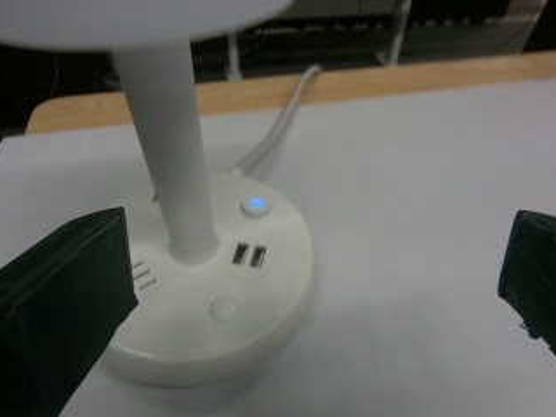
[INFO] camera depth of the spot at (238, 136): 300mm
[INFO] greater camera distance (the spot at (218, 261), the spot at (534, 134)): the spot at (534, 134)
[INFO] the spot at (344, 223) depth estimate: 239mm
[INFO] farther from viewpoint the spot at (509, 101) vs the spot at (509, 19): the spot at (509, 19)
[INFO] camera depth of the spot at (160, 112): 125mm
